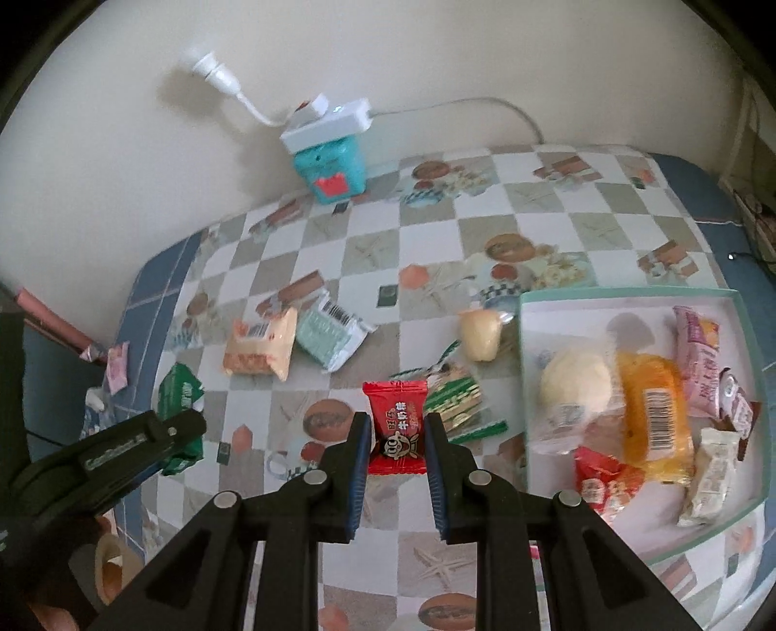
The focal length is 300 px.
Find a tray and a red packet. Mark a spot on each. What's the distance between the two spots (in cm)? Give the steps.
Tray: at (570, 303), depth: about 22.7 cm
Red packet: at (397, 402), depth: about 12.2 cm
Gap in the image plane: about 16.3 cm
Depth gap = 22.7 - 12.2 = 10.5 cm
Distance = sqrt(gap in the image plane^2 + depth gap^2) = sqrt(16.3^2 + 10.5^2) = 19.4 cm
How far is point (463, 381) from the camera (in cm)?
22.0
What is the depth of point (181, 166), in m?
0.35
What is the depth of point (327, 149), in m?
0.31
